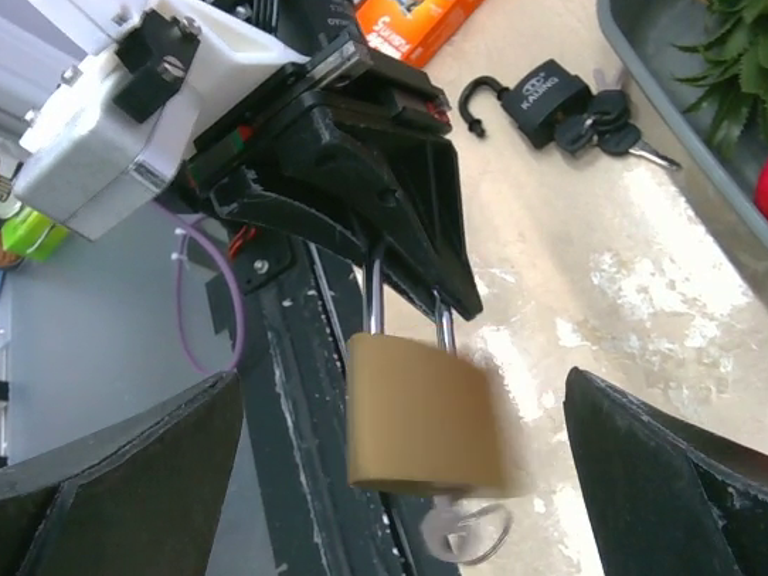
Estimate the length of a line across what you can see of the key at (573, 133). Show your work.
Actual span ≈ 2.8 cm
Edge pixels: (557, 145), (591, 122)
Span in the image = √((591 - 557)² + (145 - 122)²) = 41 px
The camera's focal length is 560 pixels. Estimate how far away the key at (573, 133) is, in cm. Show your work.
Distance = focal length × actual span / span in the image = 560 × 2.8 / 41 = 38.2 cm
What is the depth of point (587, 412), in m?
0.13
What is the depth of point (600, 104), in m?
0.40
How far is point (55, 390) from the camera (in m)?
0.69
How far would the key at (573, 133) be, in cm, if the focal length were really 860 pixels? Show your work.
Distance = focal length × actual span / span in the image = 860 × 2.8 / 41 = 58.7 cm
